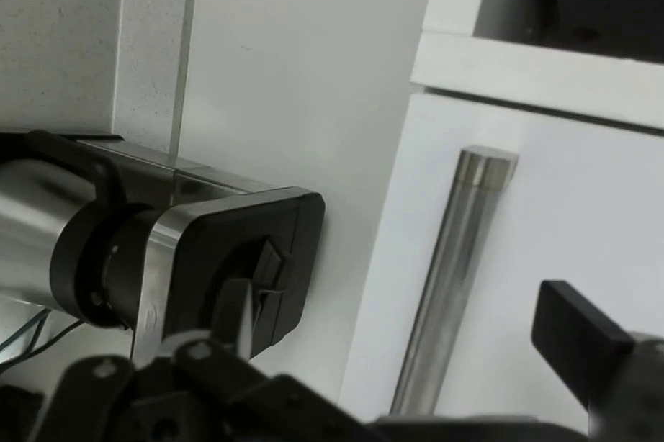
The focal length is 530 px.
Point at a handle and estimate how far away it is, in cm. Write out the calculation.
Location: (445, 289)
Edges: (426, 276), (470, 291)
Size in the image = sqrt((470 - 426)^2 + (291 - 276)^2) = 46 px
Actual size: about 1.6 cm
Depth = focal length * actual size / size in the image = 530 * 1.6 / 46 = 18.4 cm
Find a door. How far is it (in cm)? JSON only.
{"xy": [603, 215], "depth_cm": 18.3}
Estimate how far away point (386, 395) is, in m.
0.232
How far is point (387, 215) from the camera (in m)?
0.222
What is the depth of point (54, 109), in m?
0.666
